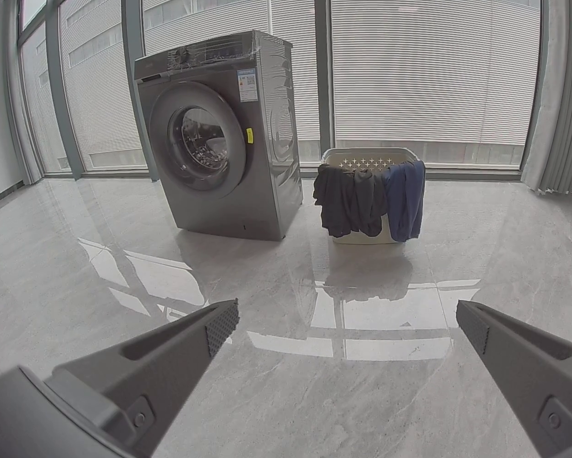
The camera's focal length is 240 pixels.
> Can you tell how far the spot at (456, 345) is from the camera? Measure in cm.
54.2 centimetres
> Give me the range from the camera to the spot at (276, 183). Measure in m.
0.937 metres
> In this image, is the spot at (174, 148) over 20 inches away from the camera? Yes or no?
yes
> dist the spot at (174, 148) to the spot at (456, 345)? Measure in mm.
1227 millimetres
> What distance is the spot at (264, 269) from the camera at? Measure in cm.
95.6 centimetres
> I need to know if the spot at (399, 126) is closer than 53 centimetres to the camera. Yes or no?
no
